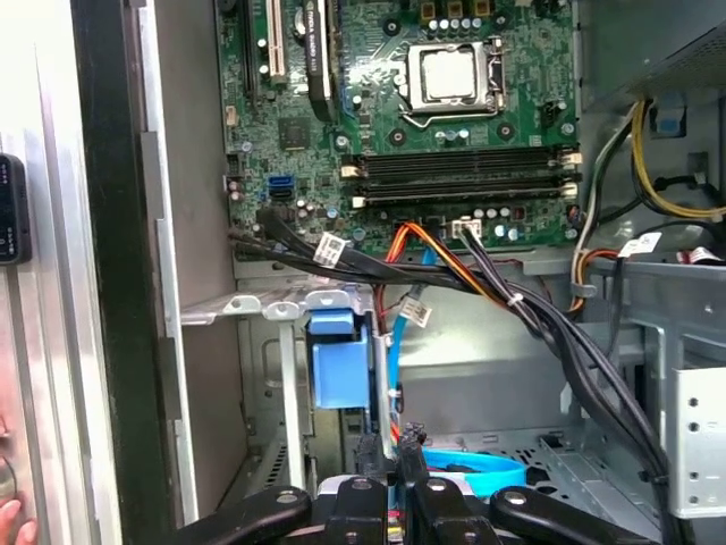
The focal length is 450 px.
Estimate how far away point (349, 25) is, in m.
0.306
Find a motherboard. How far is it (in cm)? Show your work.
Position in the image: (377, 116)
Opposite edges: (225, 127), (576, 127)
Size in the image = 576 - 225 = 351 px
Physical size ≈ 24.3 cm
Depth = focal length × physical size / size in the image = 450 × 24.3 / 351 = 31.2 cm
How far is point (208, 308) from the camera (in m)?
0.203
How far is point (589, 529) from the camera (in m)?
0.096
